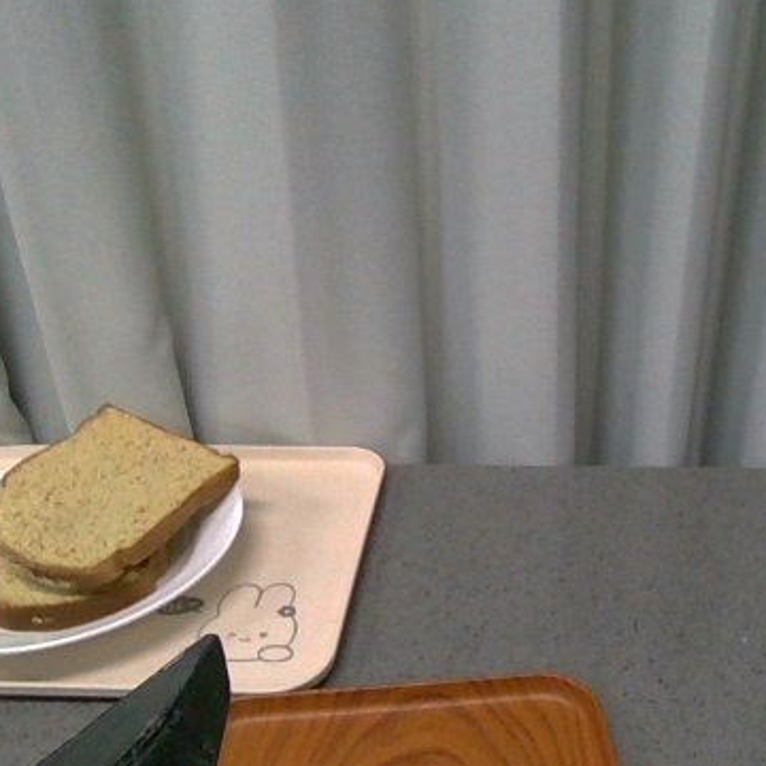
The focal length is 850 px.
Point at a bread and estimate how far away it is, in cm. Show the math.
Location: (98, 498)
Opposite edges: (11, 561), (185, 438)
Size in the image = √((185 - 11)² + (561 - 438)²) = 213 px
True size ≈ 12.9 cm
Distance = focal length × true size / size in the image = 850 × 12.9 / 213 = 51.5 cm
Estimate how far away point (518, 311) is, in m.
0.635
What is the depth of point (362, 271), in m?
0.619
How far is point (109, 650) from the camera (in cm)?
50.9
